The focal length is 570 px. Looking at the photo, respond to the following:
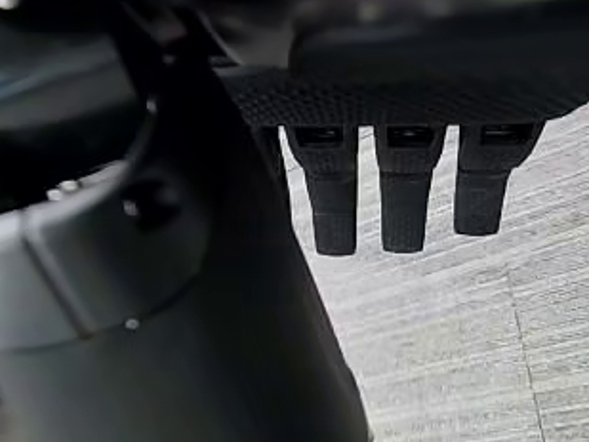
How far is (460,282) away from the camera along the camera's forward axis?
2.177 feet

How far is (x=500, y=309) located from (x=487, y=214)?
52.0cm

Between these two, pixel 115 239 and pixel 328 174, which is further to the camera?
pixel 328 174

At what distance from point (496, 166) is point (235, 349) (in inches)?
3.49

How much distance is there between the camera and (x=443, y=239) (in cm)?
69.2

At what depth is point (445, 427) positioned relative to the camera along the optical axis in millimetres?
625

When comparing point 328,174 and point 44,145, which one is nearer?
point 44,145

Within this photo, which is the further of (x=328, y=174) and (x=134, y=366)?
(x=328, y=174)

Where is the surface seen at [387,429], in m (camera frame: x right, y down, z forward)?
(0.112, 0.254, 0.669)

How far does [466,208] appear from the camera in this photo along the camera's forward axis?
5.82 inches

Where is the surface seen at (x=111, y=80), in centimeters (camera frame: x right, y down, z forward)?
(-1.6, -1.2, 5.6)

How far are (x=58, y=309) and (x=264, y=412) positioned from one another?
0.02m

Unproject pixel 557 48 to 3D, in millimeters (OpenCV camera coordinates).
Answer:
(26, -17, 57)

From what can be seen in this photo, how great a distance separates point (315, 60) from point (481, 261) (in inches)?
24.94

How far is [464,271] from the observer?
0.66 meters

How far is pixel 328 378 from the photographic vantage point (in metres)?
0.07

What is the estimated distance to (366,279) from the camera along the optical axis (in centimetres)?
74.7

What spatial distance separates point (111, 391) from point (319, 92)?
4.2 cm

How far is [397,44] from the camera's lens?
2.22 inches

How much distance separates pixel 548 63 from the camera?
6.0 centimetres

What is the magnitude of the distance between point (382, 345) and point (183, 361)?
675 mm
